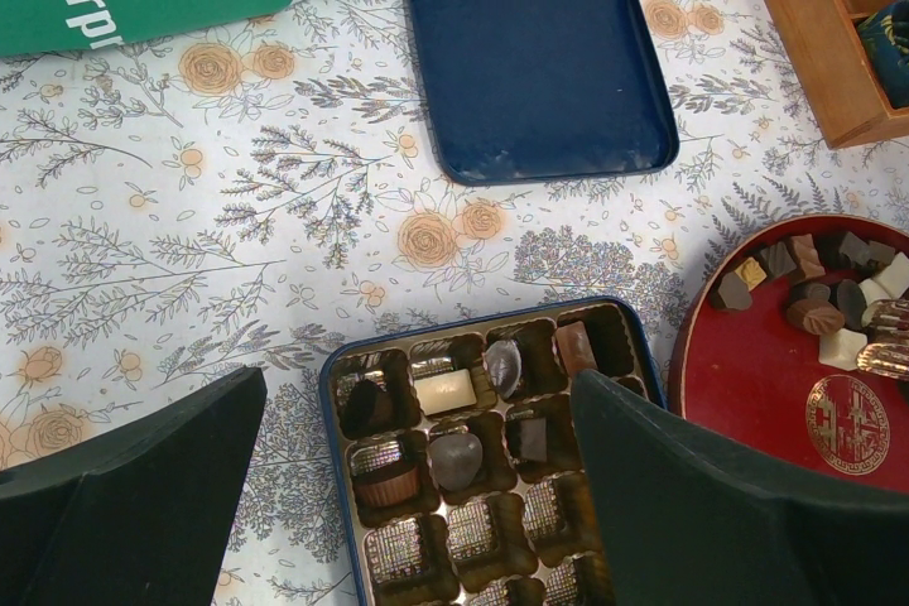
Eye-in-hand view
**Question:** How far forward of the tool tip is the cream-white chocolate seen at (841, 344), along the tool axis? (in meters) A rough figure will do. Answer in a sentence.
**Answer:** Depth-wise, along the approach, the cream-white chocolate seen at (841, 344) lies in front of the fingers by 0.14 meters.

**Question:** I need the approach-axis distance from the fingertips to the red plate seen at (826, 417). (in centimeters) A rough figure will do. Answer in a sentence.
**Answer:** The approach-axis offset between the TCP and the red plate seen at (826, 417) is 10 centimeters.

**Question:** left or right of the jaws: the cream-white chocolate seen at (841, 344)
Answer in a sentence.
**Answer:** In the photo, the cream-white chocolate seen at (841, 344) is found to the right of the gripper.

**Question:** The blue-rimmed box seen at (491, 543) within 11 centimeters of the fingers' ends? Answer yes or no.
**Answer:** no

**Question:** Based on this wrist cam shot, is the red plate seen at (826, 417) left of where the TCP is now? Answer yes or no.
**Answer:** no

